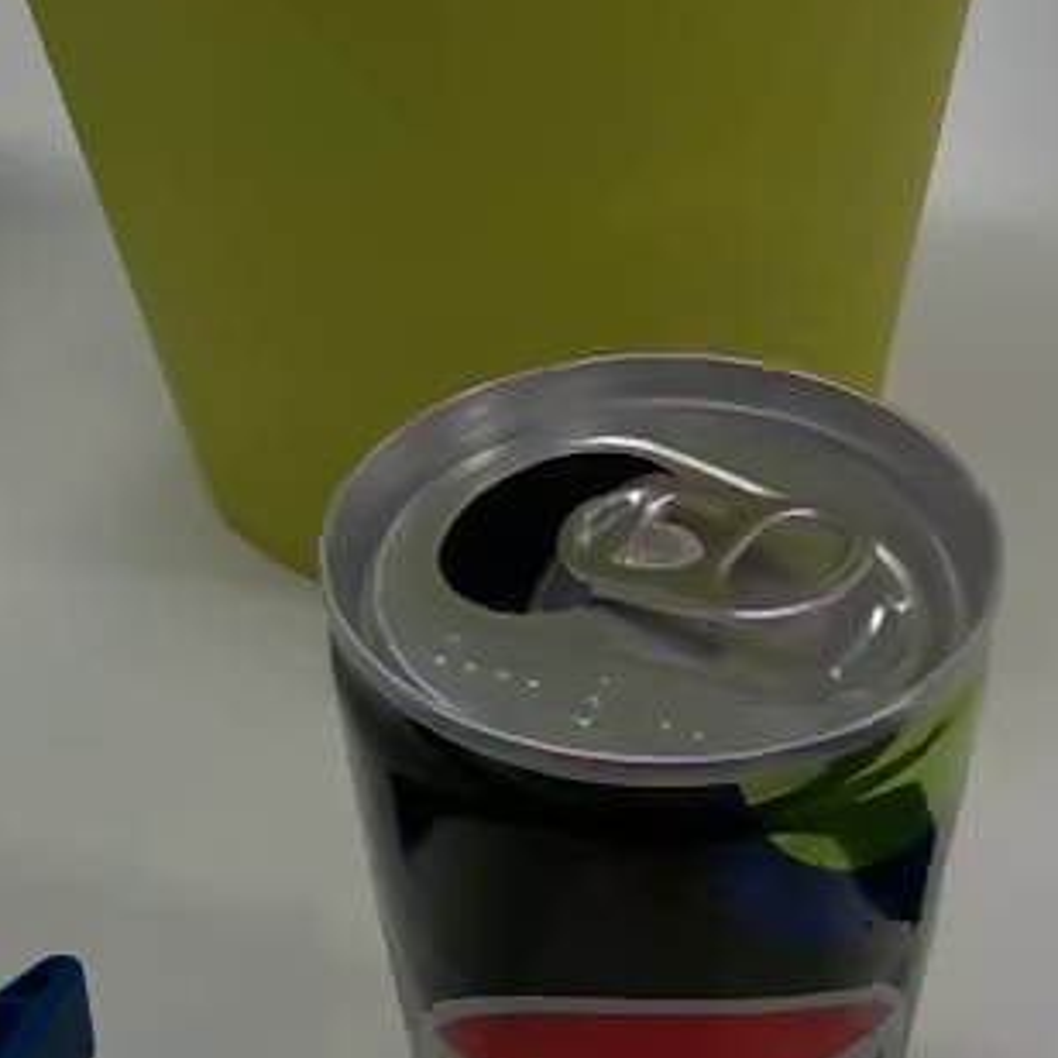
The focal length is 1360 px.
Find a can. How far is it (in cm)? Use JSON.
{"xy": [657, 764], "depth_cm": 8.7}
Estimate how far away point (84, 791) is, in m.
0.223
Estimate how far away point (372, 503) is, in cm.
11.0
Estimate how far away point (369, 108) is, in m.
0.193
